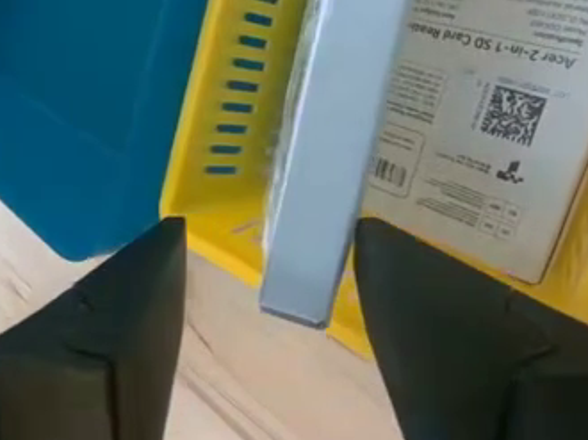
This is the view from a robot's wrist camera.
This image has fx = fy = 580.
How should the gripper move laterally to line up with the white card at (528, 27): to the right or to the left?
right
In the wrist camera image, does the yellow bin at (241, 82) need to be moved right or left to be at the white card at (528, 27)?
right
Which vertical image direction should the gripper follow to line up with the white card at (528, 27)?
up
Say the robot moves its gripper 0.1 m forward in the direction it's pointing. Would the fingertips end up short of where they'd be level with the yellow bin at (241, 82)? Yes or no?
no
